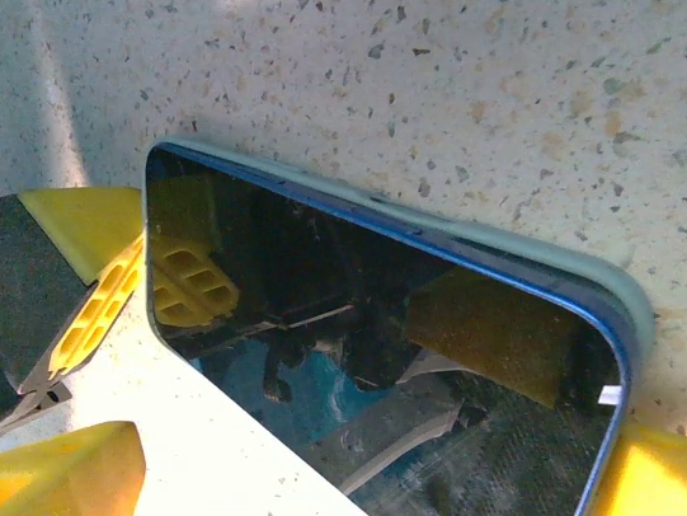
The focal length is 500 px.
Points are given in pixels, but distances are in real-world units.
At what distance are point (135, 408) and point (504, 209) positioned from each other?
7.34 inches

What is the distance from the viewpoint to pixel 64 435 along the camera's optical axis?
0.276 ft

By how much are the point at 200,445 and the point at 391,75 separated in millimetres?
153

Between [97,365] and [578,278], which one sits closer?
[578,278]

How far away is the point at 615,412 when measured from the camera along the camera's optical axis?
0.286ft

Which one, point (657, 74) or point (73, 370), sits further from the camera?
point (73, 370)

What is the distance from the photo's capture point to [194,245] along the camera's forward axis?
0.156m

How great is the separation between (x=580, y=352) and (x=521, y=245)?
0.99 inches

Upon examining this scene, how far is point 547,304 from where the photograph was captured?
3.59 inches

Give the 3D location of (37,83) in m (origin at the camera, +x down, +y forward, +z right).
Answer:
(-0.078, 0.224, -0.137)

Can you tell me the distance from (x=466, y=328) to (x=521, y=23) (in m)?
0.062

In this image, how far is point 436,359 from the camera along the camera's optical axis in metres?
0.110

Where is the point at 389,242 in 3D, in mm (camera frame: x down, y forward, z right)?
(-4, 112, 10)

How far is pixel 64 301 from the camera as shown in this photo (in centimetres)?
14.7

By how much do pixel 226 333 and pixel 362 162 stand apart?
71 mm

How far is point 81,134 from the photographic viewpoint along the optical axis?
0.207m

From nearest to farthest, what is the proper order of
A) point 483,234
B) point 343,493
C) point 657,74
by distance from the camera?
point 657,74, point 483,234, point 343,493

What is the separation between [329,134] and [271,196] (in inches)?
0.88

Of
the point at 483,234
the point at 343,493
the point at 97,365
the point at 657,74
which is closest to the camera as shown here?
the point at 657,74

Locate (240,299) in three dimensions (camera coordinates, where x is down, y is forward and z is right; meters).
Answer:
(0.012, 0.150, -0.031)

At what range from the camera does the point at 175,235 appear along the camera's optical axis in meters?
0.159

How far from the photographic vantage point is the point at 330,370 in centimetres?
13.3

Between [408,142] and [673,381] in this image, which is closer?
[673,381]
